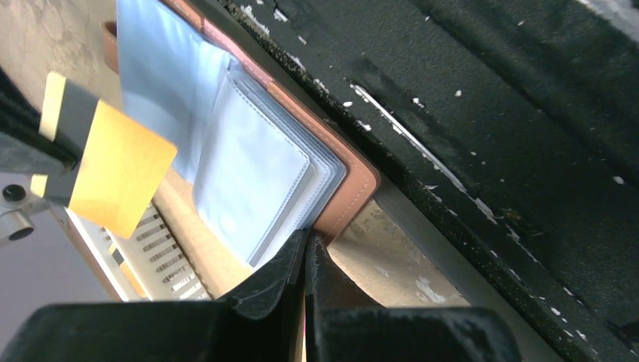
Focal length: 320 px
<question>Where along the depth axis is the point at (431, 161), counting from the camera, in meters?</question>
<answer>The depth of the point at (431, 161) is 0.100 meters.</answer>
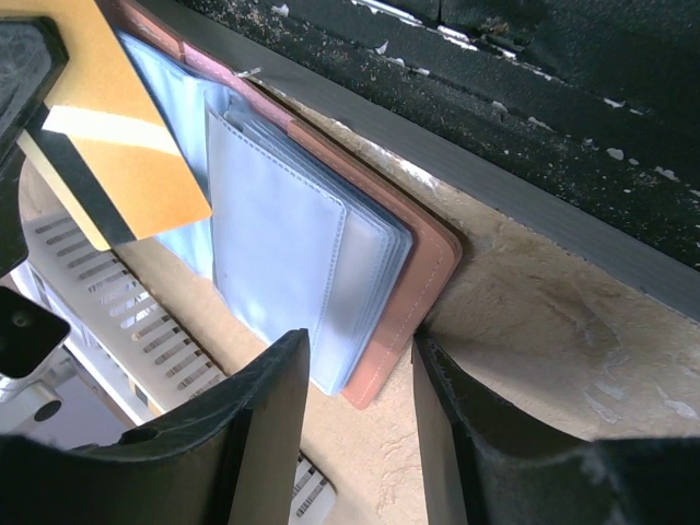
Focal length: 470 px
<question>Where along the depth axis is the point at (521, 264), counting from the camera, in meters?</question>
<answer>The depth of the point at (521, 264) is 0.108 meters.</answer>
